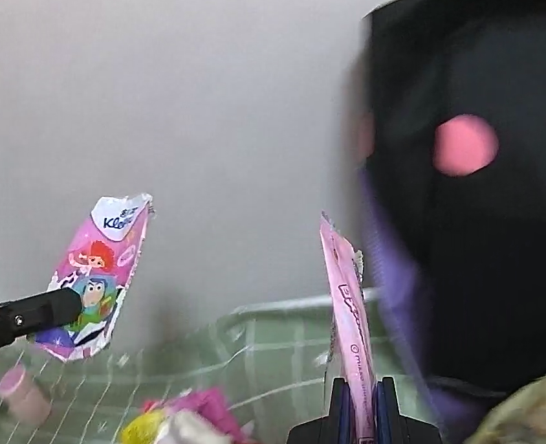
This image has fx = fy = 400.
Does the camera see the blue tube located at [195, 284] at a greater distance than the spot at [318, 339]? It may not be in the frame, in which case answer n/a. n/a
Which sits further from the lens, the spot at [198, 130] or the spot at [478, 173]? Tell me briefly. Farther: the spot at [198, 130]
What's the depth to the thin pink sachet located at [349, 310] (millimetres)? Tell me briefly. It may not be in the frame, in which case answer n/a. I'd say 112 mm.
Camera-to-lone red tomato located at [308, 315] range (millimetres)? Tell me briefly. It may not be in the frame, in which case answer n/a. n/a
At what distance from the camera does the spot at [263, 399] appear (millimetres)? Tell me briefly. Its depth is about 327 mm.
